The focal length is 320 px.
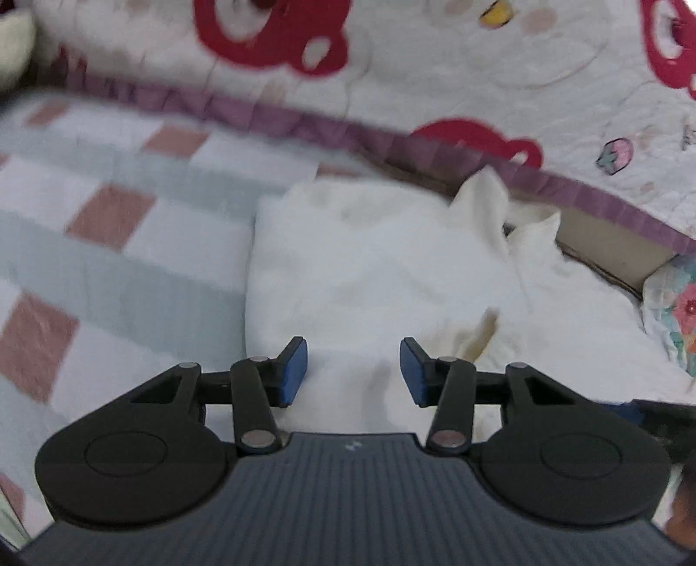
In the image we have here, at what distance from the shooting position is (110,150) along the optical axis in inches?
10.27

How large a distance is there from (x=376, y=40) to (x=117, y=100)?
356 millimetres

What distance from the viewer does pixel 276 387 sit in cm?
9.9

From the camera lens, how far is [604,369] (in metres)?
0.302

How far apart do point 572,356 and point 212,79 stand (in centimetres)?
54.0

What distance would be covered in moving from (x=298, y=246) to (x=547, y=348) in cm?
26.9

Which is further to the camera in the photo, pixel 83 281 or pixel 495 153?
pixel 495 153

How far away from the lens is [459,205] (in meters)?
0.368

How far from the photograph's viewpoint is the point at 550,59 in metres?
0.279

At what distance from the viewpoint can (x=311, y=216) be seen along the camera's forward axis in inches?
10.73

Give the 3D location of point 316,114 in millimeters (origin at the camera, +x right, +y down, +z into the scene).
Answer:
(-43, -199, 367)

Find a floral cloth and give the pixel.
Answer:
(679, 314)

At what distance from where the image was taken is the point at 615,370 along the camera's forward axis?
0.308 m

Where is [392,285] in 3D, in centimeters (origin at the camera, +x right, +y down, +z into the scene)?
(3.4, 0.9, 26.2)

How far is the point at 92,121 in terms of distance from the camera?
0.906 feet

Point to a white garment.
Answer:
[383, 270]

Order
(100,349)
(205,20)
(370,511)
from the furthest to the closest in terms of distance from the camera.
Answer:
(205,20), (100,349), (370,511)

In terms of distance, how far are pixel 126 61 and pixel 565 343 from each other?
0.642 meters

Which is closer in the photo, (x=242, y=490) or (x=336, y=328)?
(x=242, y=490)

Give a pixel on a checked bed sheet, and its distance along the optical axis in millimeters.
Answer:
(109,244), 204 millimeters
